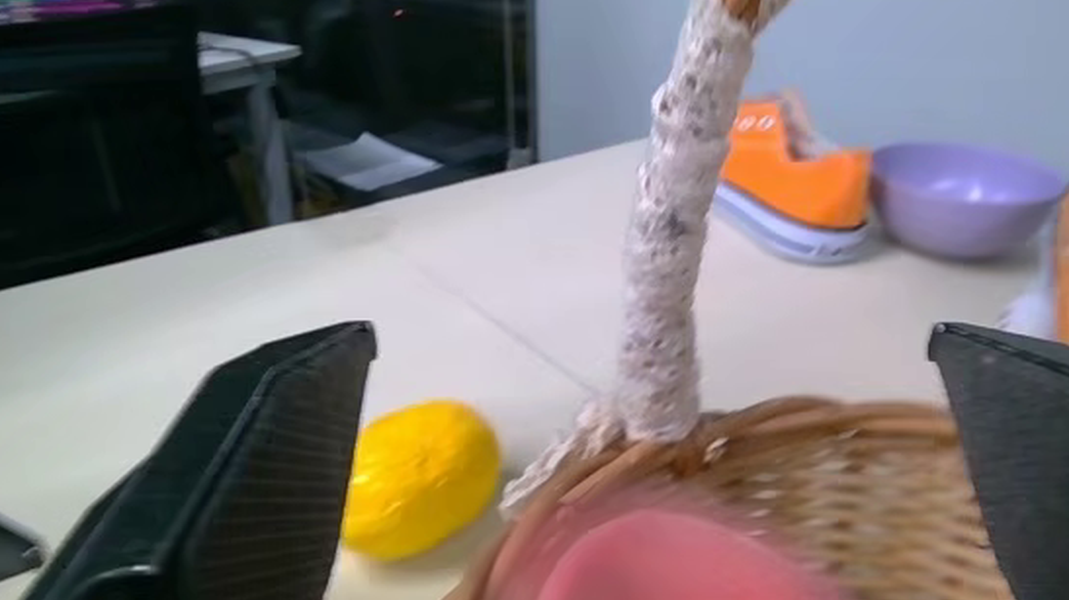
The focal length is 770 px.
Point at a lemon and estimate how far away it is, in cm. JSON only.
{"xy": [425, 475], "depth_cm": 27.3}
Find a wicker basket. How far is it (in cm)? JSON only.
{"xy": [864, 483], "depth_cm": 21.1}
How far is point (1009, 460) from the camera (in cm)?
8.3
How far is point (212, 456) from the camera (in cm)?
6.4
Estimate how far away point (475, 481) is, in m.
0.291
